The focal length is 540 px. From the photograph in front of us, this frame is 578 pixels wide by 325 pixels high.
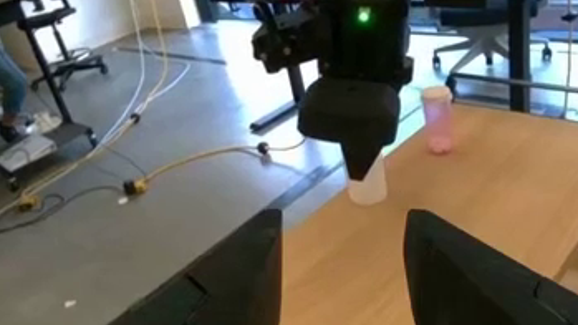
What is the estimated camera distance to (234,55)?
4.339 meters

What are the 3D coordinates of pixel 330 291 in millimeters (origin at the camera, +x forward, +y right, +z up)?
(381, 29, -91)

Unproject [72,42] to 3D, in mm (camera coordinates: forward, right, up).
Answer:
(4678, -1903, 1054)

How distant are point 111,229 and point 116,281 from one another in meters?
0.399

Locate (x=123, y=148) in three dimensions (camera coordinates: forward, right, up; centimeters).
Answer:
(321.8, -99.1, 8.5)

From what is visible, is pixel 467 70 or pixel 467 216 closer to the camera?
pixel 467 216

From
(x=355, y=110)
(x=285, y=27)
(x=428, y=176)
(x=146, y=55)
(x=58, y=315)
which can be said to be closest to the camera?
(x=355, y=110)

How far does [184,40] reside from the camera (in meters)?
5.014

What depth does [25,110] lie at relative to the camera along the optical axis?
3719 millimetres

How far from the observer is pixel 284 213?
91.04 inches

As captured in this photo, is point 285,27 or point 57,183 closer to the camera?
point 285,27

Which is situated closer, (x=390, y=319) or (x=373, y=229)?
(x=390, y=319)

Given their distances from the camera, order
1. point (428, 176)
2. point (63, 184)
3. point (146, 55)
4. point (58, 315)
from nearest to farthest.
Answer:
point (428, 176)
point (58, 315)
point (63, 184)
point (146, 55)

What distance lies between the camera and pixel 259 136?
9.827 ft

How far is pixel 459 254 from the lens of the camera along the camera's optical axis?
0.270 feet

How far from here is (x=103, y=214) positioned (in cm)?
260.3

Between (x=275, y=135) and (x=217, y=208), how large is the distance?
0.688 metres

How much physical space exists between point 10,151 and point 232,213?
1.559 meters

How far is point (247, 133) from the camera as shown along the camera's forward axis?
3056mm

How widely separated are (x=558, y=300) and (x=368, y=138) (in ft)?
0.975

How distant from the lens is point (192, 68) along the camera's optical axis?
4311mm

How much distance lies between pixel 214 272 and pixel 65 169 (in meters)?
3.314

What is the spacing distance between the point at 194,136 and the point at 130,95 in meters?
1.137
